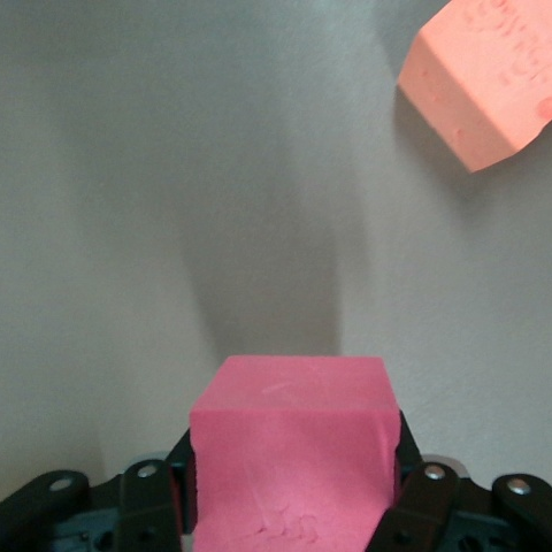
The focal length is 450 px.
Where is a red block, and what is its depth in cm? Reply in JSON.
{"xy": [297, 434], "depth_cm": 12.2}
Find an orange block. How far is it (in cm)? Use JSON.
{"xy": [493, 68], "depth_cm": 17.2}
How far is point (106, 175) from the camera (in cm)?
23.1
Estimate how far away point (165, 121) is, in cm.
22.9
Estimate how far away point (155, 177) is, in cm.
23.2
